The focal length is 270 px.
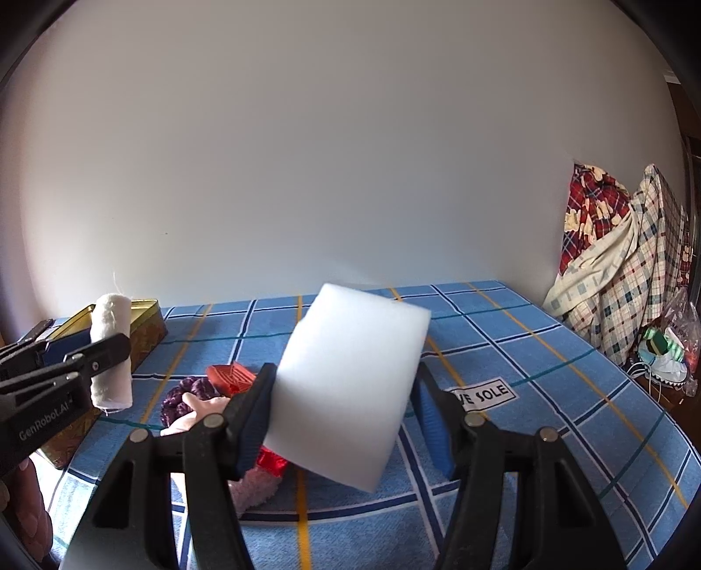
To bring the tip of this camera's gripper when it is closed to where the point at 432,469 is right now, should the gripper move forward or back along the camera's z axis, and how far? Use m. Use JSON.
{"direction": "forward", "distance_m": 0.024}

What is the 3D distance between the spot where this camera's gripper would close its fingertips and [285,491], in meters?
0.101

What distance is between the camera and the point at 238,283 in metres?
0.430

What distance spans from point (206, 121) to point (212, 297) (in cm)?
30.2

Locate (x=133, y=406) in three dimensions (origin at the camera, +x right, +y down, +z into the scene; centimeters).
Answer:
(-21.9, 11.1, 20.0)

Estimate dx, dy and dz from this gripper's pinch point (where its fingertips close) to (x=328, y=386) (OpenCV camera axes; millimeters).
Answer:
(-7, -3, -29)

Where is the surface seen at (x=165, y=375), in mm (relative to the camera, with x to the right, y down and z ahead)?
(-205, 88, 252)

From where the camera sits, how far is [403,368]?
0.102 meters

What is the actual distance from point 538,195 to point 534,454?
59.7cm

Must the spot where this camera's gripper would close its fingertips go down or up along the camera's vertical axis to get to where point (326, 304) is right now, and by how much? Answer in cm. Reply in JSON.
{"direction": "up", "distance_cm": 3.4}

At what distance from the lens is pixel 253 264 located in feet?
1.383

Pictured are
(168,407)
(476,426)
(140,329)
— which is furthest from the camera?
(140,329)

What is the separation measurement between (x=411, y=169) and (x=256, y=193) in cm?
25.3

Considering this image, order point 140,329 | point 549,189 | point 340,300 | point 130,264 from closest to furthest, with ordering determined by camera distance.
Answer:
point 340,300 < point 140,329 < point 130,264 < point 549,189

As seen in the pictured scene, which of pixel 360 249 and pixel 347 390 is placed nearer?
pixel 347 390

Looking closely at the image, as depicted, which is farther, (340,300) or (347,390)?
(340,300)

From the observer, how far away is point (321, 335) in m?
0.115

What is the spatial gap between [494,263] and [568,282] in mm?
214

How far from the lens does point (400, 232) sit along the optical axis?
435 millimetres

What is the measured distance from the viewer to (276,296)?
1.468 feet

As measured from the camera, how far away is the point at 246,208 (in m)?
0.385

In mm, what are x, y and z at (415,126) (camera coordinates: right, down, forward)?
(119, -287, 364)

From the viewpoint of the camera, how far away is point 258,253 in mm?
416

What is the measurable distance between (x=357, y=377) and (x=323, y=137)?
1.249 feet

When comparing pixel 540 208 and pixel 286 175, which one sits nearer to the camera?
pixel 286 175

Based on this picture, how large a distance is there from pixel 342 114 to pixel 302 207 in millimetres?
167

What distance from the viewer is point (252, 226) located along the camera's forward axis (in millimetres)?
398
